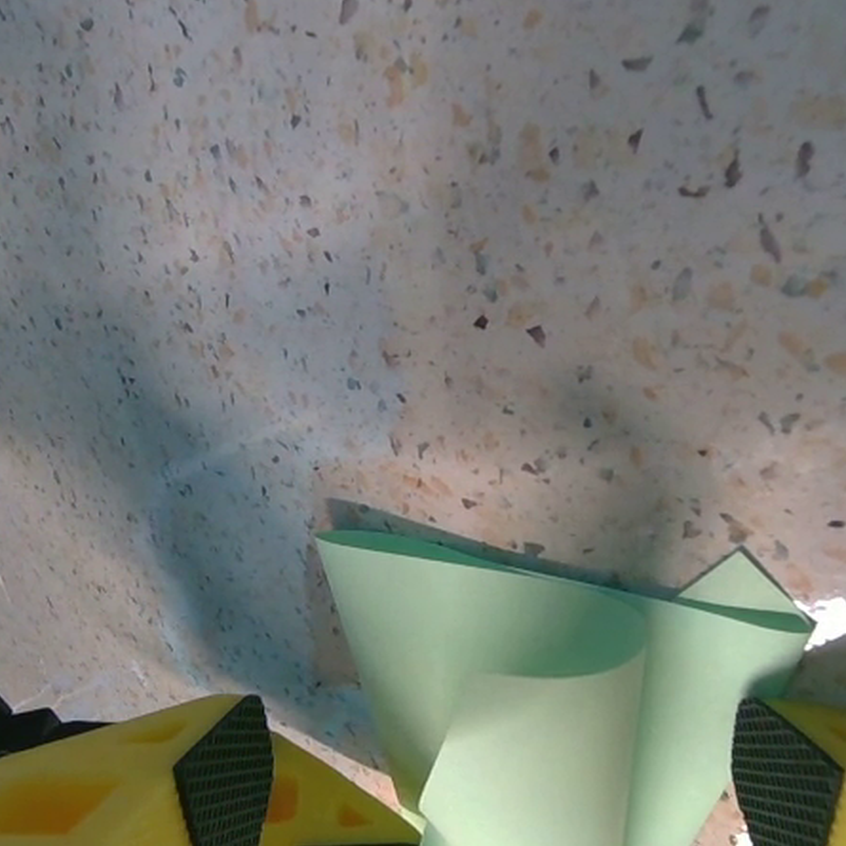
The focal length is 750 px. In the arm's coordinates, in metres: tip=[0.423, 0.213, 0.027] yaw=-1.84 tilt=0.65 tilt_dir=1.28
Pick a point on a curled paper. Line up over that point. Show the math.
Curled paper: pixel (533, 713)
Spot straight below the gripper: (567, 668)
Offset right in the image ≈ -0.005 m
Offset up in the image ≈ -0.010 m
Image right, in the arm's axes = (cos(yaw), sin(yaw)) = (cos(-1.84), sin(-1.84)) = (-0.266, -0.964)
Image up, in the arm's axes = (-sin(yaw), cos(yaw)) = (0.964, -0.266)
Move = offset right × image right + offset up × image up = -0.005 × (-0.266, -0.964) + (-0.010) × (0.964, -0.266) = (-0.008, 0.007) m
New position = tip + move = (0.423, 0.213) + (-0.008, 0.007) = (0.415, 0.220) m
Length of the move = √((-0.008)² + 0.007²) = 0.011 m
Already lined up (within 0.02 m)? 0.011 < 0.02, so yes
